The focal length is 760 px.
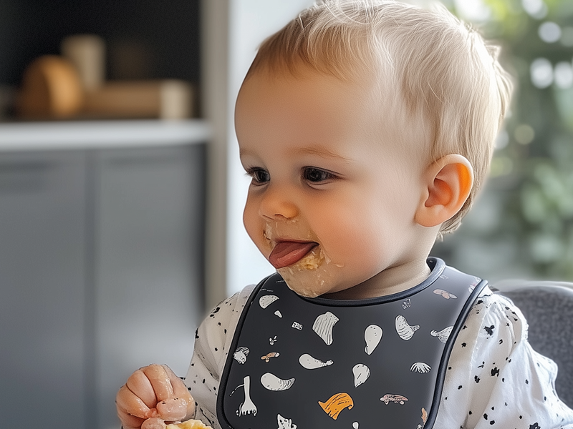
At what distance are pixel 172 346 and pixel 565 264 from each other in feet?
4.76

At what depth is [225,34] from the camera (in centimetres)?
258

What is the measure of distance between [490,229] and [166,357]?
4.14 feet

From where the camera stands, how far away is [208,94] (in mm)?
2650

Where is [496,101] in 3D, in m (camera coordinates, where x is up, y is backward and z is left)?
(0.12, -0.80, -0.22)

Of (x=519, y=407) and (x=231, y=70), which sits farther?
(x=231, y=70)

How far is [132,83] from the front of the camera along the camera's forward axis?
2612 mm

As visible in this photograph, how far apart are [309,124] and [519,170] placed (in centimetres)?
220

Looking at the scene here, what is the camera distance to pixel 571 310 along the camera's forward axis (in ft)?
3.16

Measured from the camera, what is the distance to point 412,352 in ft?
2.54

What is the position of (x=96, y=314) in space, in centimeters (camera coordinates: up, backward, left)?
(-31, -231, 58)

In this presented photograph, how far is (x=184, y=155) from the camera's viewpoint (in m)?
2.57

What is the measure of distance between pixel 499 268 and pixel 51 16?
1941 mm

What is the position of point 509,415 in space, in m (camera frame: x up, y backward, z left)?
(-0.19, -0.73, -0.22)

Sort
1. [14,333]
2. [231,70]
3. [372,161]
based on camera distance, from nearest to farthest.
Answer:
[372,161], [14,333], [231,70]

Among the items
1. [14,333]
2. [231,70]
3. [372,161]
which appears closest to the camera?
[372,161]

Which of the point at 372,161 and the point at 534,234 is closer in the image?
the point at 372,161

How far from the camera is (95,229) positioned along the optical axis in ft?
7.53

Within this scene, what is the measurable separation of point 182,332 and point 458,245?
3.50ft

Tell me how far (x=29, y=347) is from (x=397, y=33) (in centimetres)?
170

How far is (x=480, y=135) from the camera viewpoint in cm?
78

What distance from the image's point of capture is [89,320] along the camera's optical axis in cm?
230

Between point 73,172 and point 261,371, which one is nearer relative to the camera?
point 261,371
